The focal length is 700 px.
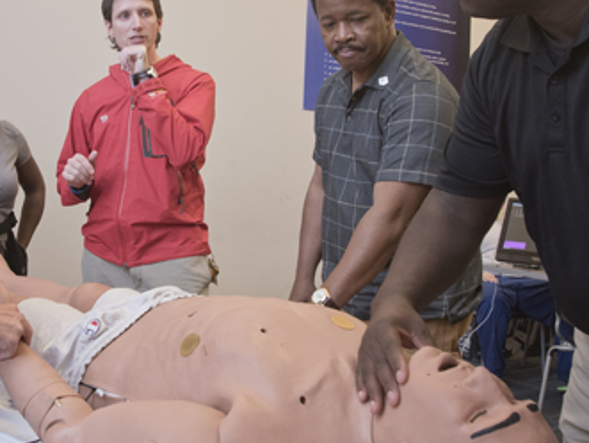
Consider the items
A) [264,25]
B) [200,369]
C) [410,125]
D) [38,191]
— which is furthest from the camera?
[264,25]

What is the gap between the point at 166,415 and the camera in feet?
4.05

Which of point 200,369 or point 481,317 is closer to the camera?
point 200,369

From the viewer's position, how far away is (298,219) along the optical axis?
4.96 m

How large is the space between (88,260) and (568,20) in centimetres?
201

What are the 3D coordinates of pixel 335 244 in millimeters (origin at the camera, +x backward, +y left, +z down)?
(-2178, -121, 70)

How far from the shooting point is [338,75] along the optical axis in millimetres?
2262

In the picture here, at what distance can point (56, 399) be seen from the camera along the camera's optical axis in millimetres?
1457

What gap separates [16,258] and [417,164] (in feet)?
6.02

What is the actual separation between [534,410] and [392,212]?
752mm

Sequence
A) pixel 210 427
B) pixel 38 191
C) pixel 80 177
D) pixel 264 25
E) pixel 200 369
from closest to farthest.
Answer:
1. pixel 210 427
2. pixel 200 369
3. pixel 80 177
4. pixel 38 191
5. pixel 264 25

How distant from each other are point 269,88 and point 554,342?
2477 millimetres

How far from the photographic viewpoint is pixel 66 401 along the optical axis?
4.78 feet

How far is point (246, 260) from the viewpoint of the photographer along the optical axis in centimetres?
460

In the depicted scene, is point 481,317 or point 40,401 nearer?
point 40,401

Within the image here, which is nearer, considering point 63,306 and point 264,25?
point 63,306

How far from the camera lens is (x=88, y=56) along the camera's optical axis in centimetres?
368

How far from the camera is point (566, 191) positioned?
1.29m

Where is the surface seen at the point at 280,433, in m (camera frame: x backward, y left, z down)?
(-1.24, 0.03, 0.37)

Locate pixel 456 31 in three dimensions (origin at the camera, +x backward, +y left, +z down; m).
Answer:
(-5.84, -1.31, -1.56)

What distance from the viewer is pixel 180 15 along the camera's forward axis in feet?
13.5

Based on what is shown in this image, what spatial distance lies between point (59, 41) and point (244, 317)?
2.65 meters

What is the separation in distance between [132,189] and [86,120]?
385mm
